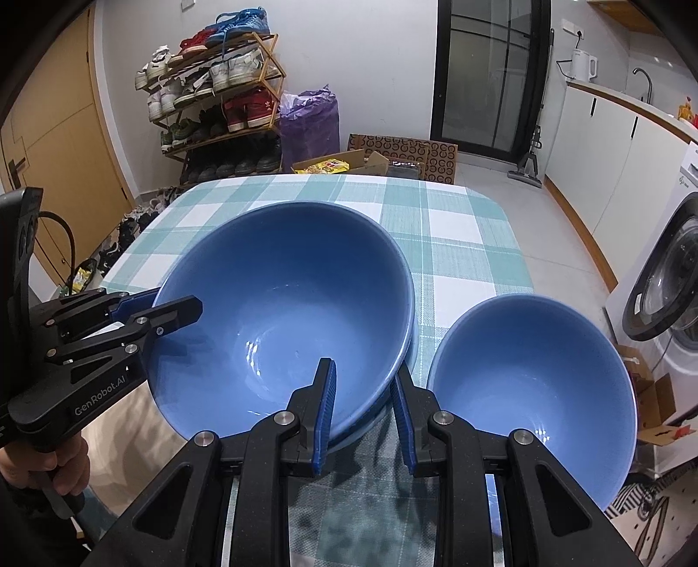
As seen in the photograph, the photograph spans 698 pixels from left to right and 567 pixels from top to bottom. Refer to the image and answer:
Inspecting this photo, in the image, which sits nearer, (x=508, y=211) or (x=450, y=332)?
(x=450, y=332)

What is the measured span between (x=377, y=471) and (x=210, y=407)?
0.128 meters

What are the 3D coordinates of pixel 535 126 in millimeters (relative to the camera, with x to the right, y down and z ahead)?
(1164, -1168, 1213)

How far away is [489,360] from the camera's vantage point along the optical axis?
0.629ft

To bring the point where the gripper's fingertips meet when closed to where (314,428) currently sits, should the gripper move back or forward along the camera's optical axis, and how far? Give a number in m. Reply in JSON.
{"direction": "back", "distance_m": 0.055}

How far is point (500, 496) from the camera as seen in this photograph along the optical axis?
0.187ft

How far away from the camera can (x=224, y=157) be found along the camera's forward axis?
1052 millimetres

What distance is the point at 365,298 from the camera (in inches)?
7.25

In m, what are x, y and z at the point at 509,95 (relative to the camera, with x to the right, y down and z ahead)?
(0.964, -1.346, 1.150)

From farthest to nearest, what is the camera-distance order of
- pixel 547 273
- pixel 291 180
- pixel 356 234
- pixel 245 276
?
1. pixel 547 273
2. pixel 291 180
3. pixel 245 276
4. pixel 356 234

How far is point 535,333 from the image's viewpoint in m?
0.180

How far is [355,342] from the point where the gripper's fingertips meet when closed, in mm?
59

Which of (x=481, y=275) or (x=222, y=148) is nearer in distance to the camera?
(x=481, y=275)

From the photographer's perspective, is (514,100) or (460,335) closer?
(460,335)

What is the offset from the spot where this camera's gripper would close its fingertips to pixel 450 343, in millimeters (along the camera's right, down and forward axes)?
(52, -12, 23)

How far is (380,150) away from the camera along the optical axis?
1.041 metres

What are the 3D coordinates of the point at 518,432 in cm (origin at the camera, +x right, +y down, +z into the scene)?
(4.8, 4.0, 6.5)

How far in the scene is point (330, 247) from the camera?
0.629 ft

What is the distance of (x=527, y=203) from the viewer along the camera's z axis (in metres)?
1.306

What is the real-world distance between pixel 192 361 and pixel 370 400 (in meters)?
0.131

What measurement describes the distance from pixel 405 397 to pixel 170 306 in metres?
0.143

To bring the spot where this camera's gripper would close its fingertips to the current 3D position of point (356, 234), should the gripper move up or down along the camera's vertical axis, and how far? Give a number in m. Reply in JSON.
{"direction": "up", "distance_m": 0.081}

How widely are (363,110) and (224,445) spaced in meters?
1.255

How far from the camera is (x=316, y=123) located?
80.8 centimetres

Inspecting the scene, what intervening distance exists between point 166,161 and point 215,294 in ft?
6.103

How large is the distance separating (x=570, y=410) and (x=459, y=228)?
0.938ft

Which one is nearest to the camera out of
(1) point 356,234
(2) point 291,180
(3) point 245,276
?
(1) point 356,234
